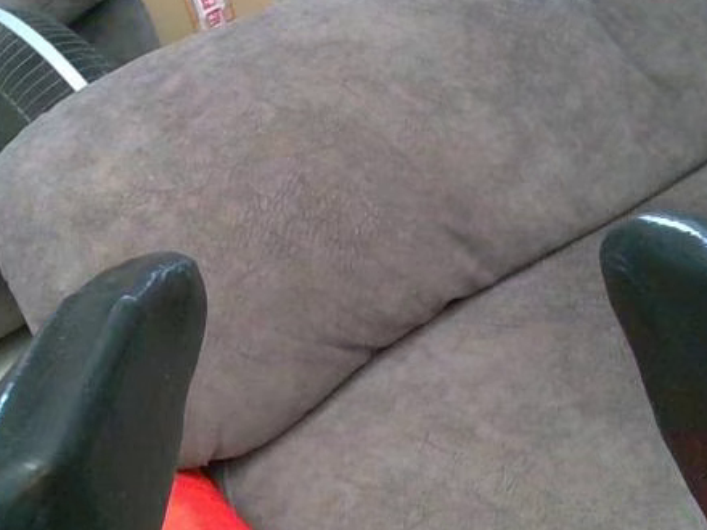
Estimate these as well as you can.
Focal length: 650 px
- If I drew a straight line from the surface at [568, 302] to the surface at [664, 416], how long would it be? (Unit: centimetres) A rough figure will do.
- 36 centimetres
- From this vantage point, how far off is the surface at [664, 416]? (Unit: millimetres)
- 90 millimetres
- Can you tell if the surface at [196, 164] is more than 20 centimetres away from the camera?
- yes
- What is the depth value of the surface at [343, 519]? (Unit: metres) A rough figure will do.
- 0.36 metres
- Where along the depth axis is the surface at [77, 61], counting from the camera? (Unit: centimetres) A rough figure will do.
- 59 centimetres
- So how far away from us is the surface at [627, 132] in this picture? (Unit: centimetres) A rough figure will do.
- 48 centimetres
